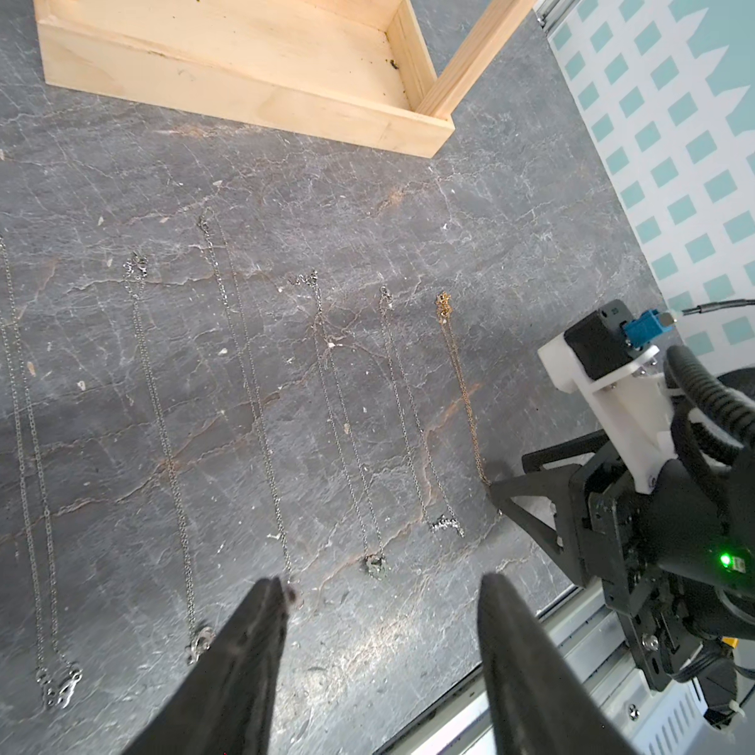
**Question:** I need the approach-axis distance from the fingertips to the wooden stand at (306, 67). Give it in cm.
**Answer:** 36.9 centimeters

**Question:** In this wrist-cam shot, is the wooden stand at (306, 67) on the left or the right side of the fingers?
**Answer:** Left

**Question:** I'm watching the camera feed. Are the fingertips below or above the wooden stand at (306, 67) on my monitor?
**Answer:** Below

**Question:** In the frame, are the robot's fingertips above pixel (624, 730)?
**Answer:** Yes

